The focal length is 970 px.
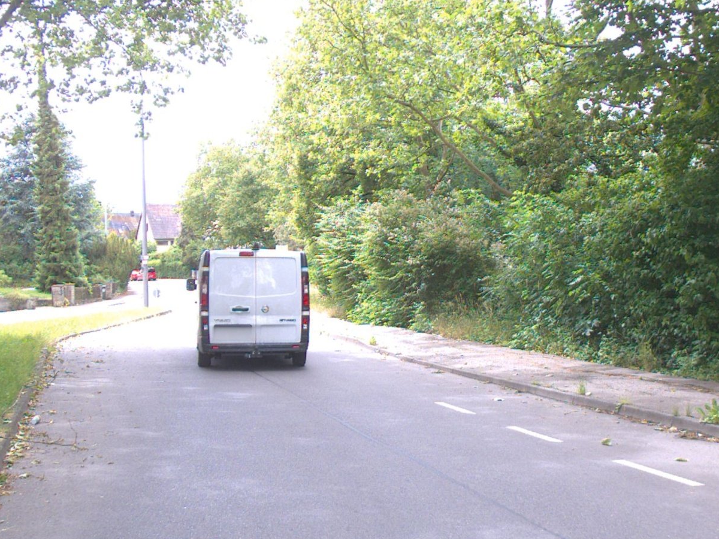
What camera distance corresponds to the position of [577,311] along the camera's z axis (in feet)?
56.4

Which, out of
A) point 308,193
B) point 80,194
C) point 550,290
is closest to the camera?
point 550,290

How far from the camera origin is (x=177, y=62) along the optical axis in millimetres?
19676

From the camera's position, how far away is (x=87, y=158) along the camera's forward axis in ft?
262

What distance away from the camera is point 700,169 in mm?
16225

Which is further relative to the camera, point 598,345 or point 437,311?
point 437,311

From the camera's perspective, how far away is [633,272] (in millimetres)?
15009

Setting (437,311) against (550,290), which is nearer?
(550,290)

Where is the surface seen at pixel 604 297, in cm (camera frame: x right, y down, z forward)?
(418, 46, 1632)

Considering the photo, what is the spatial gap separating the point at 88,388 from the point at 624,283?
28.5ft

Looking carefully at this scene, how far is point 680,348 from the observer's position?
13.9 meters

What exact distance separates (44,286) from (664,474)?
6531 cm

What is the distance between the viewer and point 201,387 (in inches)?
531

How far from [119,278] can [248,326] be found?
67.3 m

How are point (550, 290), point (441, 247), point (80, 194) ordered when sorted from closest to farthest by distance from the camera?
point (550, 290) < point (441, 247) < point (80, 194)

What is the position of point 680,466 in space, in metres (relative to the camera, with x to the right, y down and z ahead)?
(2.62, 1.54, 7.80)

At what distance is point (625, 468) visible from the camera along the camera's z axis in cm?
775

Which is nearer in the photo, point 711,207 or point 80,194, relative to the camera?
point 711,207

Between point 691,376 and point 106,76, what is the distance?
12403mm

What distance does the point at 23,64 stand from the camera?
19.7 meters

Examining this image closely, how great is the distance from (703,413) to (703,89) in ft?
14.6

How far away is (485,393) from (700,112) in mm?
5355

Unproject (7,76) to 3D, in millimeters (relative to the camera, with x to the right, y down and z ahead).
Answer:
(-6953, -3632, 19421)
